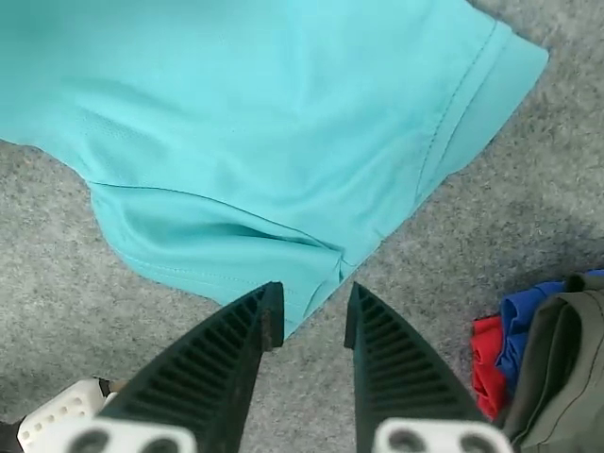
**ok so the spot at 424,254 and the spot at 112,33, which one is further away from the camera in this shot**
spot at 424,254

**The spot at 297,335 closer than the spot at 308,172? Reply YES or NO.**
NO.

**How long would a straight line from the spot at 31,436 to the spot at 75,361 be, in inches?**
2

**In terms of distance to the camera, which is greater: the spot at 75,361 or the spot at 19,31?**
spot at 75,361

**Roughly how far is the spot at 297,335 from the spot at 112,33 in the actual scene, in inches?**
7

